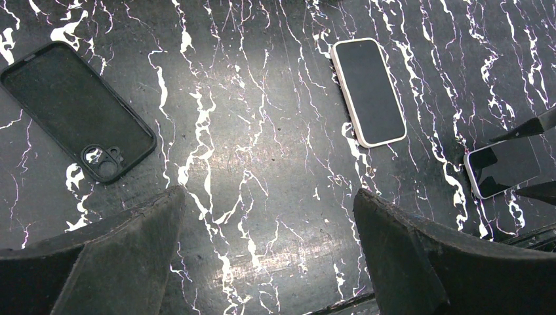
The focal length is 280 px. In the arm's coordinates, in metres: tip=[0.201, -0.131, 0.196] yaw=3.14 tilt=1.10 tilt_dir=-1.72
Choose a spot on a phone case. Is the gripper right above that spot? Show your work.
Phone case: pixel (75, 108)
Spot straight below the gripper: (225, 206)
Offset right in the image ≈ -0.159 m
Offset up in the image ≈ 0.099 m
Image right, in the arm's axes = (cos(yaw), sin(yaw)) = (cos(3.14), sin(3.14)) = (-1.000, 0.002)
Image up, in the arm's axes = (-sin(yaw), cos(yaw)) = (-0.002, -1.000)
Move = offset right × image right + offset up × image up = -0.159 × (-1.000, 0.002) + 0.099 × (-0.002, -1.000) = (0.159, -0.099) m
New position = tip + move = (0.201, -0.131) + (0.159, -0.099) = (0.360, -0.230) m
Distance to move = √(0.159² + (-0.099)²) = 0.187 m
Lined up (within 0.02 m)? 0.187 ≥ 0.02, so no
